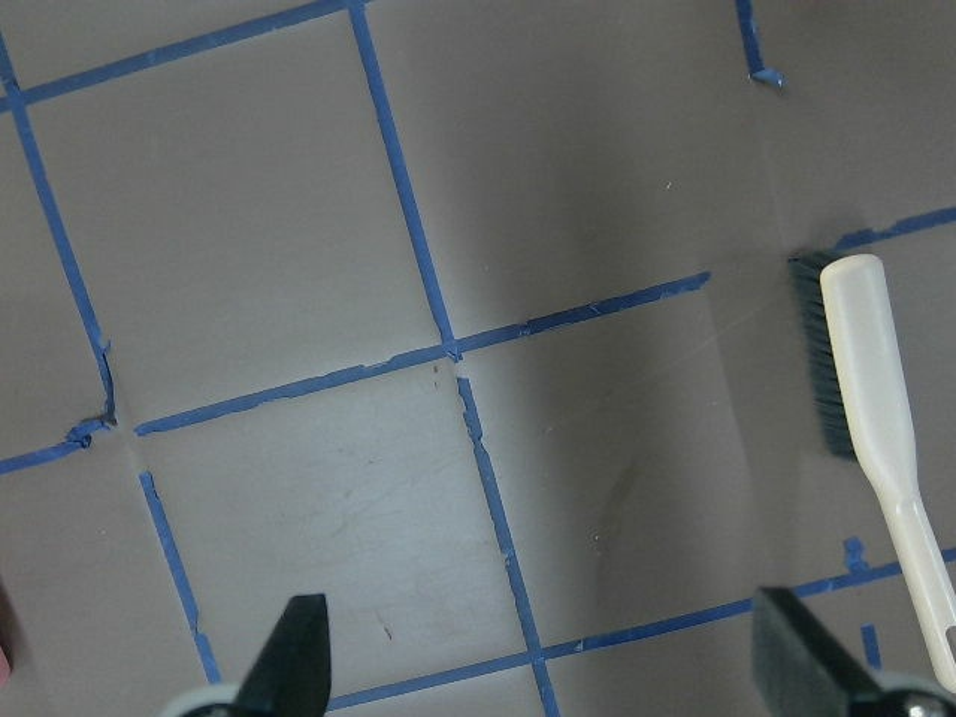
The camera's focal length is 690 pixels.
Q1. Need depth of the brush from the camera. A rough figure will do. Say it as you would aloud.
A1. forty-two centimetres

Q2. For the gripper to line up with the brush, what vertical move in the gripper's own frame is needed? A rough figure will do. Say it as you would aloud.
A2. up by seven centimetres

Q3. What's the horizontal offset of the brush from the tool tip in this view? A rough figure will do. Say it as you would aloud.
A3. right by twenty centimetres

